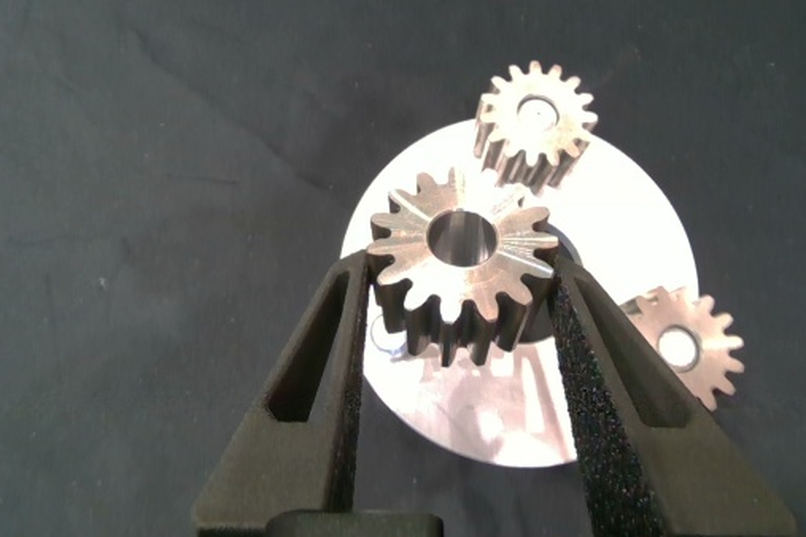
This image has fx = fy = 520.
What would you say the width of the gear near (463,251) is, in inches? -> 1.6 inches
What is the depth value of the gear near (463,251), in inches? -> 4.7 inches
